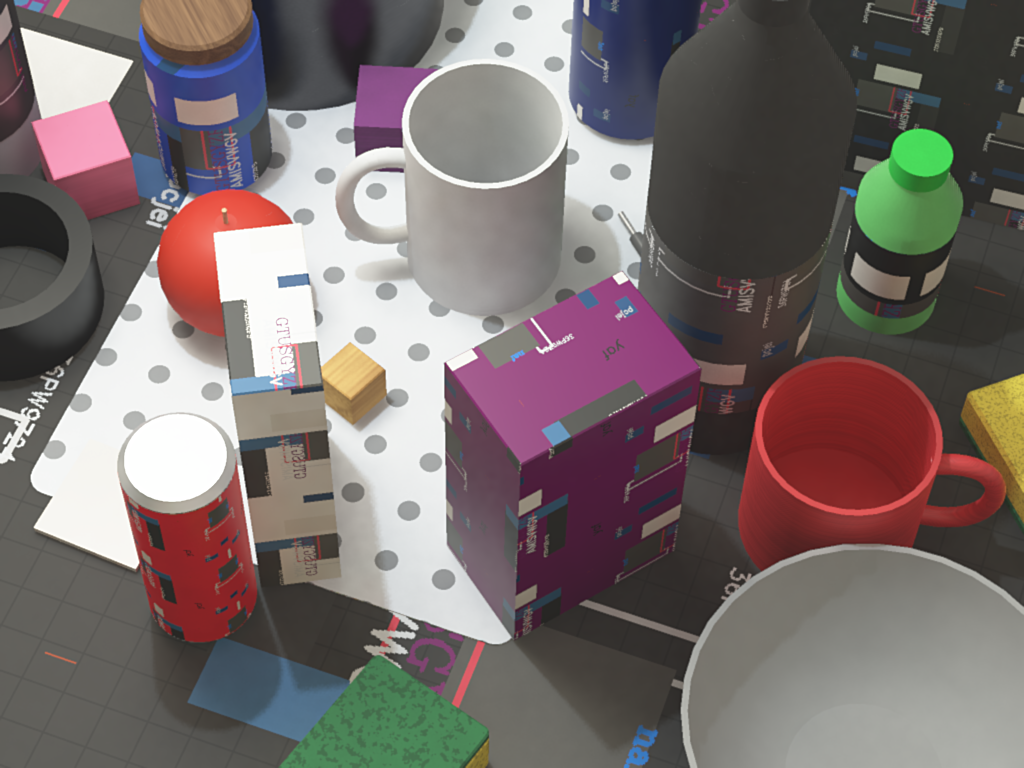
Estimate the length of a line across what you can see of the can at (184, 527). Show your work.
Physical span ≈ 5.1 cm
Edge pixels: (134, 540), (244, 514)
Apparent span = √((244 − 134)² + (540 − 514)²) = 113 px
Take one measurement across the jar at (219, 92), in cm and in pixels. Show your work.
Physical span ≈ 6.1 cm
Edge pixels: (150, 100), (265, 87)
Apparent span = √((265 − 150)² + (100 − 87)²) = 116 px
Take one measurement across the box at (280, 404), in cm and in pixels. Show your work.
Physical span ≈ 4.0 cm
Edge pixels: (233, 410), (324, 399)
Apparent span = √((324 − 233)² + (410 − 399)²) = 92 px
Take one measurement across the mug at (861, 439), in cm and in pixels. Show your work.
Physical span ≈ 9.3 cm
Edge pixels: (848, 357), (878, 543)
Apparent span = √((878 − 848)² + (543 − 357)²) = 188 px
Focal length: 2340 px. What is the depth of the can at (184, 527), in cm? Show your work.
Distance = focal length × physical span ÷ apparent span = 2340 × 5.1 ÷ 113 = 105.6 cm
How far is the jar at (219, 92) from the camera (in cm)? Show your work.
Distance = focal length × physical span ÷ apparent span = 2340 × 6.1 ÷ 116 = 123.1 cm
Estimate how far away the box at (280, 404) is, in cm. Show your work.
Distance = focal length × physical span ÷ apparent span = 2340 × 4.0 ÷ 92 = 101.7 cm
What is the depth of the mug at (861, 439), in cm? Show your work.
Distance = focal length × physical span ÷ apparent span = 2340 × 9.3 ÷ 188 = 115.8 cm
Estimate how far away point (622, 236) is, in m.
1.280
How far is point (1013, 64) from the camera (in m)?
1.184
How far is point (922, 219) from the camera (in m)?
1.172
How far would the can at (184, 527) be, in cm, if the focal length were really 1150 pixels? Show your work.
Distance = focal length × physical span ÷ apparent span = 1150 × 5.1 ÷ 113 = 51.9 cm
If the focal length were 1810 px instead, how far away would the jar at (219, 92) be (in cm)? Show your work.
Distance = focal length × physical span ÷ apparent span = 1810 × 6.1 ÷ 116 = 95.2 cm
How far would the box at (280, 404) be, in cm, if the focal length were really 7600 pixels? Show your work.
Distance = focal length × physical span ÷ apparent span = 7600 × 4.0 ÷ 92 = 330.4 cm
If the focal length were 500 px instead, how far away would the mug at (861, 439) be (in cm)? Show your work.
Distance = focal length × physical span ÷ apparent span = 500 × 9.3 ÷ 188 = 24.7 cm
